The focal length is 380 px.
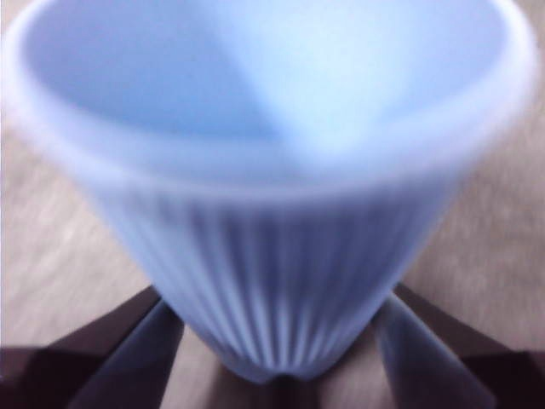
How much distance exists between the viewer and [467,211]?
0.516ft

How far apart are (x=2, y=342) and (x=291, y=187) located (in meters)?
0.15

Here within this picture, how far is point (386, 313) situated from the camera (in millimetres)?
124

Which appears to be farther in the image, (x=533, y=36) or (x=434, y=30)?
(x=533, y=36)

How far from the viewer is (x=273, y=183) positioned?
76 millimetres

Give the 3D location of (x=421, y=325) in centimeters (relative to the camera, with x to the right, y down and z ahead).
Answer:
(3.8, 3.3, 10.5)

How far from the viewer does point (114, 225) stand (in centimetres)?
8.7

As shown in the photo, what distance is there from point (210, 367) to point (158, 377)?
2.4 cm

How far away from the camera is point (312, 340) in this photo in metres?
0.09

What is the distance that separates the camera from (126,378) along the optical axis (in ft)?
0.32

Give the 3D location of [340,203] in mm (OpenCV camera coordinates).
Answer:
(11, 0, 72)

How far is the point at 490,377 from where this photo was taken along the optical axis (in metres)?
0.08

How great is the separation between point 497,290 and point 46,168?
0.786ft

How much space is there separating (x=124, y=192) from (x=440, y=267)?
0.12m

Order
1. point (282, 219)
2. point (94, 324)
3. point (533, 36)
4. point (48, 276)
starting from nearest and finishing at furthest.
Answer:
point (282, 219) → point (94, 324) → point (48, 276) → point (533, 36)

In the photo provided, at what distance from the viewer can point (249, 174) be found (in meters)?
0.08

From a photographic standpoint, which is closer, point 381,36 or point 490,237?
point 381,36

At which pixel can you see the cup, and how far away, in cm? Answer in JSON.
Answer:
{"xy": [272, 170], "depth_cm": 8.1}
